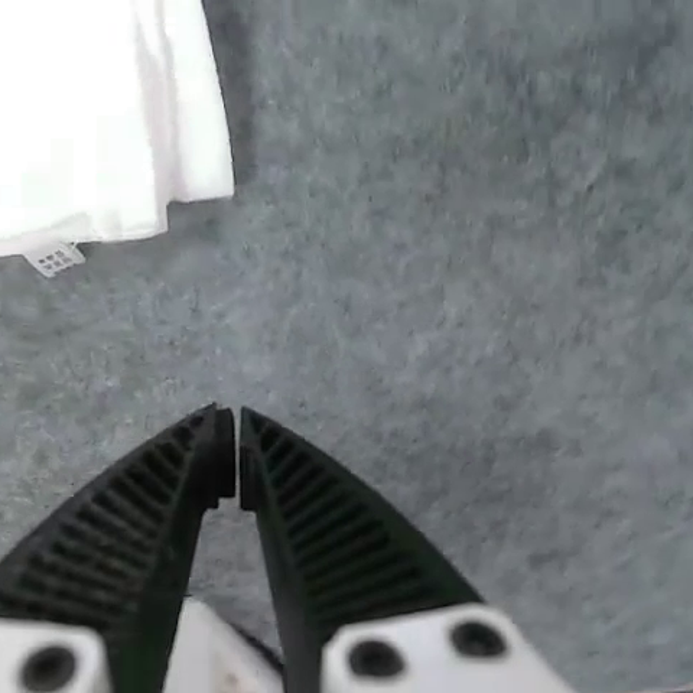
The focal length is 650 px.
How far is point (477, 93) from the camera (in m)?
0.192
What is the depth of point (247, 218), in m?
0.198
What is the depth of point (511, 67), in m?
0.190
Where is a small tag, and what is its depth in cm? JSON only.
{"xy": [54, 262], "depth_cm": 20.1}
